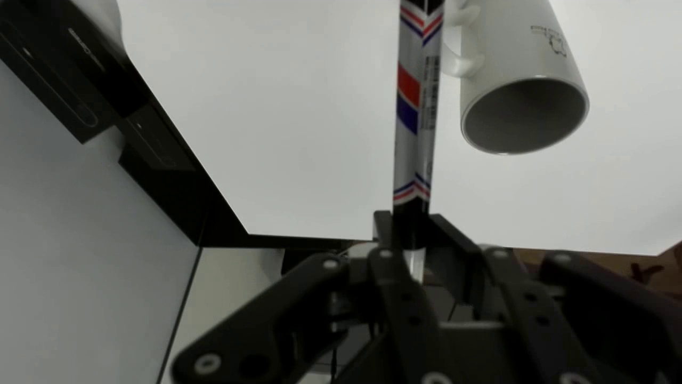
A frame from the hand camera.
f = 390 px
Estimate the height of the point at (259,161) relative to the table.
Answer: 0.000 m
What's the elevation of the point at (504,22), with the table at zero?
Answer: 0.058 m
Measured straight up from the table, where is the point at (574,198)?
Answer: 0.000 m
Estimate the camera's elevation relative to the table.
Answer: 0.322 m
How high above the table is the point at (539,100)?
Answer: 0.095 m
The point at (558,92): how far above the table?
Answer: 0.102 m
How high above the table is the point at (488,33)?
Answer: 0.063 m
